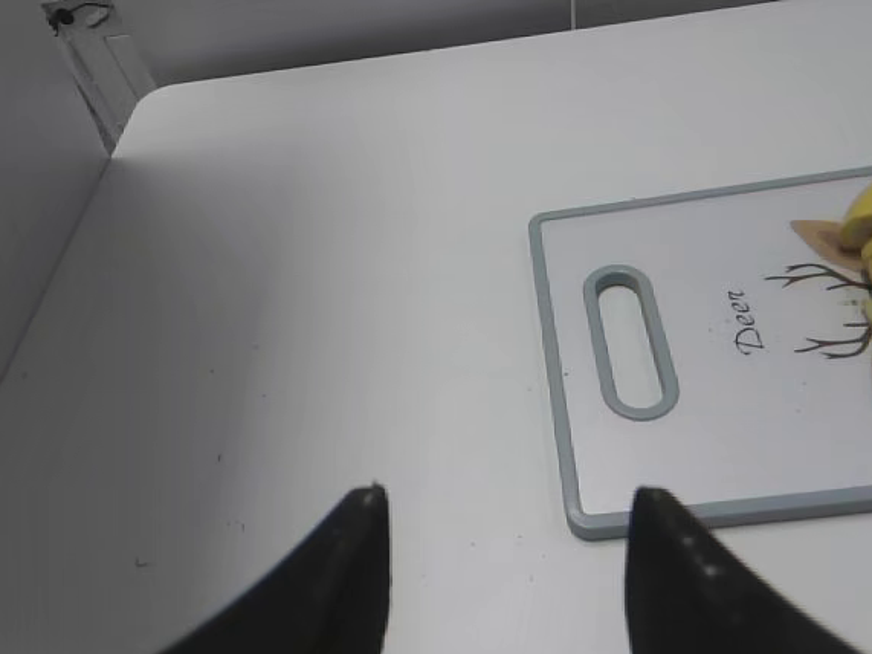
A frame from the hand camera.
teleop check: sideways distance from claw to the board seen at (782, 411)? Tell me briefly. 140 mm to the right or so.
Along the gripper's pointing direction, how far is the fingertip plane from the board? Tell me briefly. About 240 mm along the axis.
